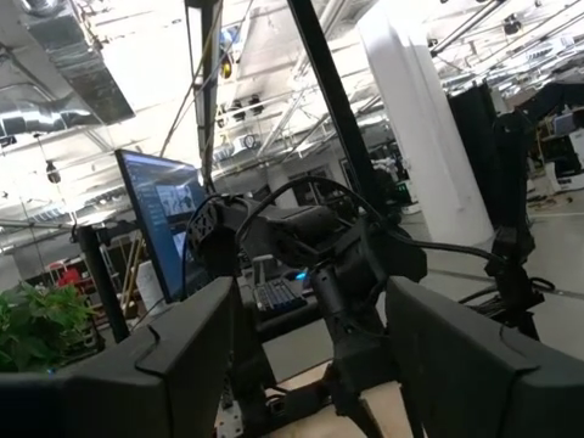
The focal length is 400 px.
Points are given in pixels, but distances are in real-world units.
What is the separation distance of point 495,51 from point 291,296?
5521 millimetres

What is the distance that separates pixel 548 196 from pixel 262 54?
13.902 ft

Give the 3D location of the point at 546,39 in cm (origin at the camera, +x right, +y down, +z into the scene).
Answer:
(338.0, -238.4, 535.1)

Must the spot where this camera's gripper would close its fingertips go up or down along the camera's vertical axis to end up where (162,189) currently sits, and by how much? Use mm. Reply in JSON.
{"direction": "up", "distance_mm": 110}

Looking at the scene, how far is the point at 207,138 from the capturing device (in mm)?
4549

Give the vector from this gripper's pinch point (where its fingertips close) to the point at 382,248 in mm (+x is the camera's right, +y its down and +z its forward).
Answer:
(77, 7, 256)

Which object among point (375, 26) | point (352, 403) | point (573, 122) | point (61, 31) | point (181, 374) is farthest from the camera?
point (573, 122)

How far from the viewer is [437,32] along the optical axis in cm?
528.2

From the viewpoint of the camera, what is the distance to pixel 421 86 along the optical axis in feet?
13.887

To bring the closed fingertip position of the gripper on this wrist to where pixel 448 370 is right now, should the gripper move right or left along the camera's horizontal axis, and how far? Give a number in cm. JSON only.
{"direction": "right", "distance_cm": 2.5}

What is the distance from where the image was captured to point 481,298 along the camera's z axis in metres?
0.928

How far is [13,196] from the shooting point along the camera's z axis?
15.239ft

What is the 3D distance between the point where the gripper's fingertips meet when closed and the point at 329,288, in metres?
0.307

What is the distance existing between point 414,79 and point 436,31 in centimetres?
158.1

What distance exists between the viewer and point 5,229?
461.3cm

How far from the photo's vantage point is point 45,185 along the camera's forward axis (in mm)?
4767

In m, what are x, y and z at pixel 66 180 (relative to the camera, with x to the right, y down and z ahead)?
(-2.853, -0.484, 4.847)

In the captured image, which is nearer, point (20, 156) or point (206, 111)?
point (206, 111)

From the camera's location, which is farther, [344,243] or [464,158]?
[464,158]

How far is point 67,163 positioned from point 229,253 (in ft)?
16.551

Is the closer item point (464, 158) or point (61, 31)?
point (61, 31)

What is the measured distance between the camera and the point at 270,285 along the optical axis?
154.4 cm

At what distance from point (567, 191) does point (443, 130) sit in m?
2.334

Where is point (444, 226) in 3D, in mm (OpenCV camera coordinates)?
(1728, 91, 4544)

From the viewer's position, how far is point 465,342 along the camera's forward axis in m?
0.072

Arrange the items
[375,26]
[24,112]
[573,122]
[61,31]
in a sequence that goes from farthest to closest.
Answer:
[573,122], [375,26], [24,112], [61,31]

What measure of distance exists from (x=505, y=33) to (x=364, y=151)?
5.782m
